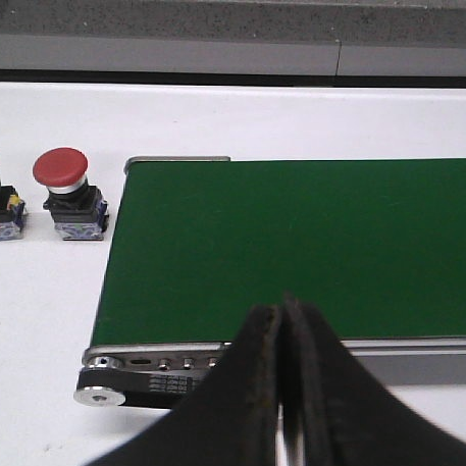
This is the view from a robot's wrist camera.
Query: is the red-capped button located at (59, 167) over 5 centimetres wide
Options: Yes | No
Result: No
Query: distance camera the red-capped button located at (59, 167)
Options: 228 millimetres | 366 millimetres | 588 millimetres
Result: 366 millimetres
